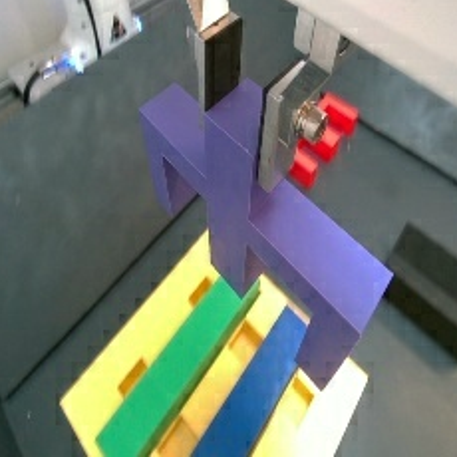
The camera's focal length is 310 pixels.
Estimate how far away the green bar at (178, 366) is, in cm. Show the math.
True span ≈ 4.4 cm
Edge pixels: (162, 354), (198, 382)
Span in pixels = sqrt((198 - 162)^2 + (382 - 354)^2) = 46 px
Distance = focal length * true span / span in pixels = 310 * 4.4 / 46 = 29.7 cm
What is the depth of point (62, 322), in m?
0.40
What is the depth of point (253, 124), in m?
0.15
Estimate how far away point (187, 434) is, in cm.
32.7
